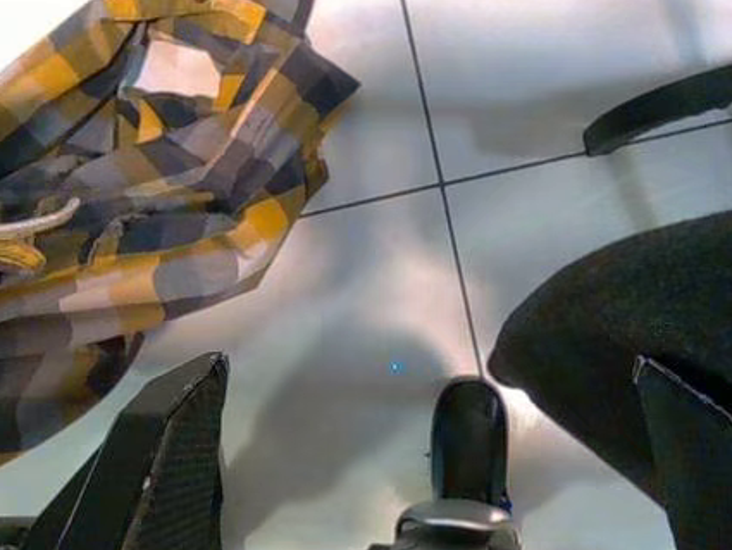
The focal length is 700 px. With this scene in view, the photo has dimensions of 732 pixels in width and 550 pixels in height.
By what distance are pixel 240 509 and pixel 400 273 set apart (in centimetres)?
27.8

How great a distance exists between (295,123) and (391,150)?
113 millimetres

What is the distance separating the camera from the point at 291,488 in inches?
26.36

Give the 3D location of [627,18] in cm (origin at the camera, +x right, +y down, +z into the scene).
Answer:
(24.3, -23.8, 64.1)

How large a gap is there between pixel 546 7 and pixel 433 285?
0.922 feet

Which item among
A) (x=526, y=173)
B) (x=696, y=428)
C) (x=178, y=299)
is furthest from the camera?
(x=526, y=173)

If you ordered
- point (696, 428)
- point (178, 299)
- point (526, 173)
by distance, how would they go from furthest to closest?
point (526, 173) → point (178, 299) → point (696, 428)

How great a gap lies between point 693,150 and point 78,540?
661 mm

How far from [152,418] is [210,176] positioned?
50.2 centimetres

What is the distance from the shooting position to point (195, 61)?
2.275 ft

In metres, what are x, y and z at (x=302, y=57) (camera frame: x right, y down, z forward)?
(-0.055, -0.190, 0.608)

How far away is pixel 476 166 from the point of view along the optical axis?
0.66 meters

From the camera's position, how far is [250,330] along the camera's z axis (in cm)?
68.0

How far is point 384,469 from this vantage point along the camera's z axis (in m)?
0.66

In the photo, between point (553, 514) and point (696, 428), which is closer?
point (696, 428)

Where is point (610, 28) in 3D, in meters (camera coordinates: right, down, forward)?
(0.227, -0.229, 0.643)

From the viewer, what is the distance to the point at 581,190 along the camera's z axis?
641mm

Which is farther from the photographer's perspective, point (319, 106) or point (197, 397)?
point (319, 106)

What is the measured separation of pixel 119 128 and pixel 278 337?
25.3cm

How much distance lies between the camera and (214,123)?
1.955 feet

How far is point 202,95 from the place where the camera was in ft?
2.27

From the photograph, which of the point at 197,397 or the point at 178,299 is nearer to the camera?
the point at 197,397

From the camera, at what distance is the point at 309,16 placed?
68.2cm
